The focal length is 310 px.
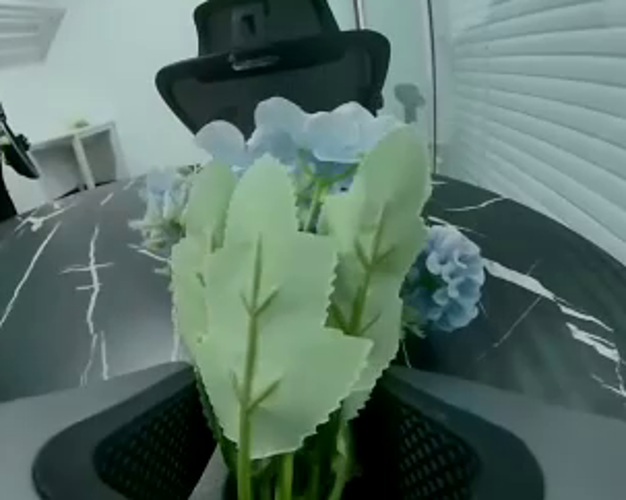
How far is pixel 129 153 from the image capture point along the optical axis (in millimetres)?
2749

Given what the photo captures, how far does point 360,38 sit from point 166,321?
590 mm

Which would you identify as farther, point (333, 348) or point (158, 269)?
point (158, 269)

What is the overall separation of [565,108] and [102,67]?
3412mm

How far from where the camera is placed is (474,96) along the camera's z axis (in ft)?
1.337

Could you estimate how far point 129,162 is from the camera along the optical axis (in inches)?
110.25

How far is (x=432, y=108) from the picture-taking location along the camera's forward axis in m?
0.553

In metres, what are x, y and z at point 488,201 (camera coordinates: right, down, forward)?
(0.157, -0.040, 0.261)

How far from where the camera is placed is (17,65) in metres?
1.944

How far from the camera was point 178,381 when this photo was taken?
3.44 inches

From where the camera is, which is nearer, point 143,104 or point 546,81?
point 546,81

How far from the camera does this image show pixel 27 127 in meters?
2.221

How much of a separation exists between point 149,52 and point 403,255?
10.120 feet

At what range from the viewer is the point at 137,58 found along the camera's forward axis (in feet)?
7.270

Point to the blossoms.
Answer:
(310, 143)

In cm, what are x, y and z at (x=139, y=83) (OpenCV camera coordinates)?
(-158.7, -150.4, 234.2)

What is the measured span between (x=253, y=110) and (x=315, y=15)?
0.246 m

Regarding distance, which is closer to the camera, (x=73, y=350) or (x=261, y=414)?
(x=261, y=414)
